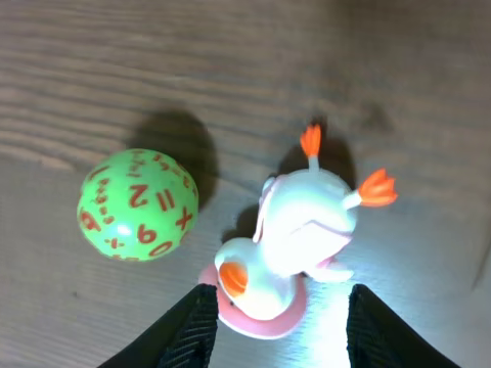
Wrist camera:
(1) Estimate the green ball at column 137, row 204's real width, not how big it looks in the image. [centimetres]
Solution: 6.3 centimetres or so.
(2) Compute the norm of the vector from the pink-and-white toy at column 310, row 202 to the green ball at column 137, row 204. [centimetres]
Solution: About 8.9 centimetres apart.
